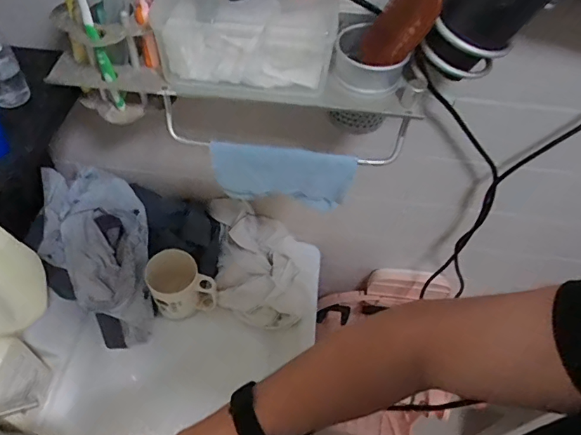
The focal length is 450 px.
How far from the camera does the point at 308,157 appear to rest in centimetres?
47.7

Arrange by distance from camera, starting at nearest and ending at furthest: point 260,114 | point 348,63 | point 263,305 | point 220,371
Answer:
1. point 348,63
2. point 260,114
3. point 263,305
4. point 220,371

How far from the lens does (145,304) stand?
71.1cm

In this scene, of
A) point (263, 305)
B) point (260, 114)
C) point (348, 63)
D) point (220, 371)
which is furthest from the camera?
point (220, 371)

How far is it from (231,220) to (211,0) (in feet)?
1.210

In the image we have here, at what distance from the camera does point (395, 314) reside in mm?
377

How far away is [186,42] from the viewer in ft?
1.461

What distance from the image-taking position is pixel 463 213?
73.0 centimetres

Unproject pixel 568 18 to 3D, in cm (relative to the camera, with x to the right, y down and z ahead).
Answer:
(25.4, -18.3, 43.0)

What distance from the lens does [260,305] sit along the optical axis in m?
0.722

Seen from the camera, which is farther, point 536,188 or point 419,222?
point 419,222

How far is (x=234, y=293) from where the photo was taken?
28.68 inches

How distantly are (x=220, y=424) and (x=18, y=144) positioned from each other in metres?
0.495

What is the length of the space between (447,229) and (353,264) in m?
0.182

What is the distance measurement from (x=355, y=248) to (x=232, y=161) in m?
0.385

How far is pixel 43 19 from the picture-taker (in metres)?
0.501

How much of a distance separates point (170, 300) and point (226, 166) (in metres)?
0.276

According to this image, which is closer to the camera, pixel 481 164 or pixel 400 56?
pixel 400 56

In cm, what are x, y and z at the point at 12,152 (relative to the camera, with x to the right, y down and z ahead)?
(-40.7, -9.5, 63.0)

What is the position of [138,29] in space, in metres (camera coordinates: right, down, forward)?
(-0.151, -0.188, 0.438)

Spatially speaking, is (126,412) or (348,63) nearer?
(348,63)

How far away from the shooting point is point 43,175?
675 millimetres

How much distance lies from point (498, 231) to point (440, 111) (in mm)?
281
